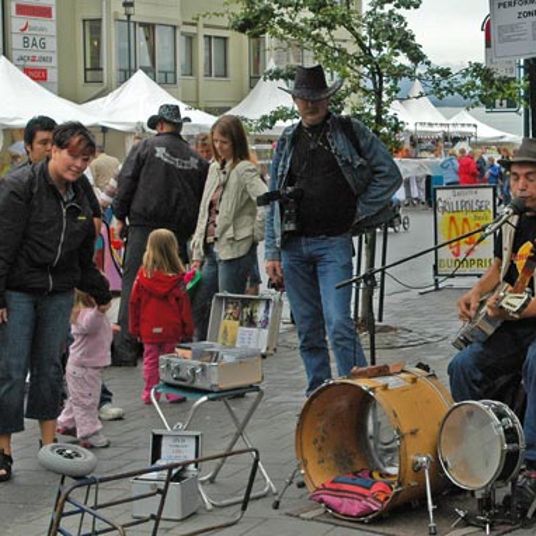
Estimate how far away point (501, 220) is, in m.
6.162
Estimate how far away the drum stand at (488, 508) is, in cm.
569.9
